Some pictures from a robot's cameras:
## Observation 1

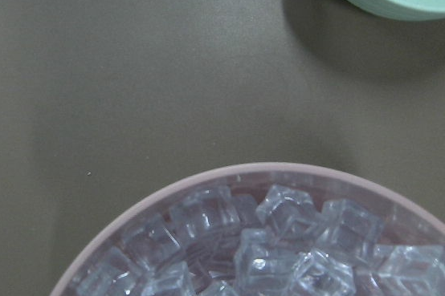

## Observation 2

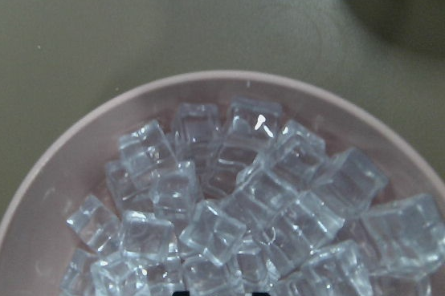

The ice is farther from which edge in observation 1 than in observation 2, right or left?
left
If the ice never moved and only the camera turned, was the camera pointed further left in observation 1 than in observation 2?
yes
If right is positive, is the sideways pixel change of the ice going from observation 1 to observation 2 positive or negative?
negative
